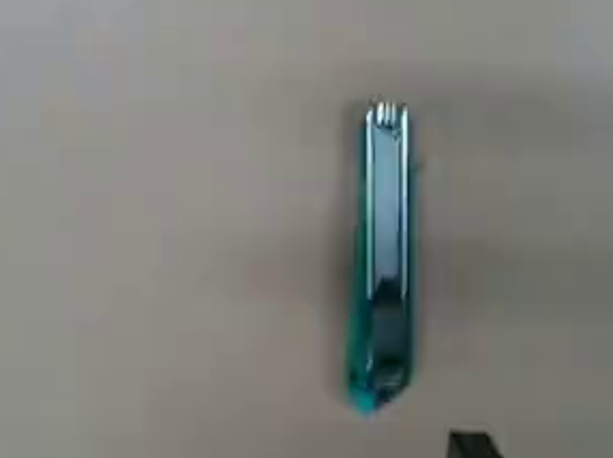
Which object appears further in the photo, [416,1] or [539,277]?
[539,277]

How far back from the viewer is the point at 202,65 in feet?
1.43

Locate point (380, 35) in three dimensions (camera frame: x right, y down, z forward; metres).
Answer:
(0.038, -0.102, 0.436)

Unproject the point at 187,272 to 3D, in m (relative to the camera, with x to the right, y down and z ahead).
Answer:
(-0.066, 0.024, 0.457)

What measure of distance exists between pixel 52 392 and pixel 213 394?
0.09 m

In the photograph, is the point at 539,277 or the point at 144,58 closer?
the point at 144,58

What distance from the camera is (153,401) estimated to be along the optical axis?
471 mm

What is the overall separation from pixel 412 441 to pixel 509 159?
0.551ft

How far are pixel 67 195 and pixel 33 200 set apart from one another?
1.9cm

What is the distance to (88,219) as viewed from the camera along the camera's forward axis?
44.8cm

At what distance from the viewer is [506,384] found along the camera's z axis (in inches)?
18.84

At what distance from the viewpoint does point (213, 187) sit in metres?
0.45

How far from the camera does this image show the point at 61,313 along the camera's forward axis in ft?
1.50

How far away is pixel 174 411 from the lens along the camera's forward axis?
473mm

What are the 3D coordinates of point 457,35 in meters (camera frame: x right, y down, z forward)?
(0.079, -0.102, 0.438)

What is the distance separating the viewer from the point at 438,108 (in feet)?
1.46

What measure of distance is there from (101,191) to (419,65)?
0.18 m

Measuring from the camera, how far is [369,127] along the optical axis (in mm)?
431

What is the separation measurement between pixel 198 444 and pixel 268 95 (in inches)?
7.93

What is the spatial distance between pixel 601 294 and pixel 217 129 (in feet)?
0.75
